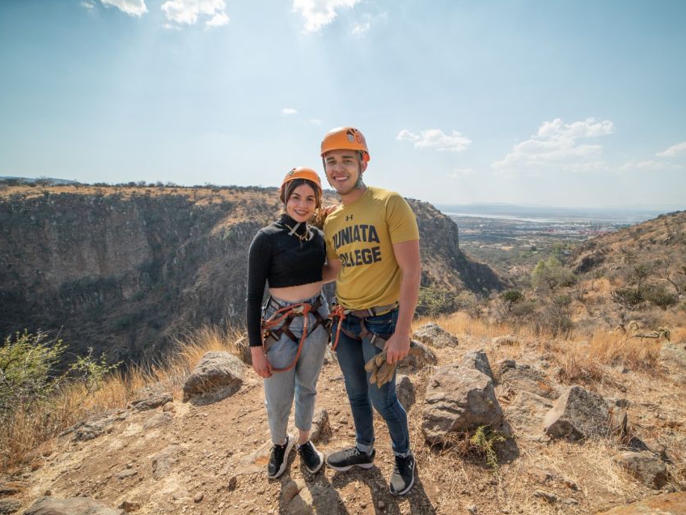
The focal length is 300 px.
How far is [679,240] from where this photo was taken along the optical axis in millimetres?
20519

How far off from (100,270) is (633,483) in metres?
53.1

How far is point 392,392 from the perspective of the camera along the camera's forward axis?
7.20 ft

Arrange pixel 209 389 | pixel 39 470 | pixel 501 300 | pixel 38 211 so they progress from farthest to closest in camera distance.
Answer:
pixel 38 211 > pixel 501 300 > pixel 209 389 > pixel 39 470

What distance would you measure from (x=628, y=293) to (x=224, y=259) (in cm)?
3986

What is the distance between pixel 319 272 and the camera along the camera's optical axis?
238 cm

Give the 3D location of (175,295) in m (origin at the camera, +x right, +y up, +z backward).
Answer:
(-21.85, -4.91, -39.03)

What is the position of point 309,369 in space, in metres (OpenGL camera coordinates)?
(-0.27, -0.90, -2.40)

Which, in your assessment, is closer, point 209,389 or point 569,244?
point 209,389

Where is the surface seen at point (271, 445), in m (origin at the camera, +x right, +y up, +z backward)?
(-0.71, -1.86, -2.95)

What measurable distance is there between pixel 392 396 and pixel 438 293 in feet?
92.8

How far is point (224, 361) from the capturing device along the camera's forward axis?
455 centimetres

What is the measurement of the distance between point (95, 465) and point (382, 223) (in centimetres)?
374

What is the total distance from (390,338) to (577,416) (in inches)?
89.9

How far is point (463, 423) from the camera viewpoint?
276 centimetres

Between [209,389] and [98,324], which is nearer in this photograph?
[209,389]

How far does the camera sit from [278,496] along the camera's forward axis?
7.76ft

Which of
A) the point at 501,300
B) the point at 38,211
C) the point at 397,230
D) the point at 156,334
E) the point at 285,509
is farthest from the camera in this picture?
the point at 38,211

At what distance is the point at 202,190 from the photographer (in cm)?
5310

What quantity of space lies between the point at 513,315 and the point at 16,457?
14.7 metres

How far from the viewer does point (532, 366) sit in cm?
414

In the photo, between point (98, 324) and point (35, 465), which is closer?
point (35, 465)

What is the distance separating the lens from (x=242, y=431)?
337cm
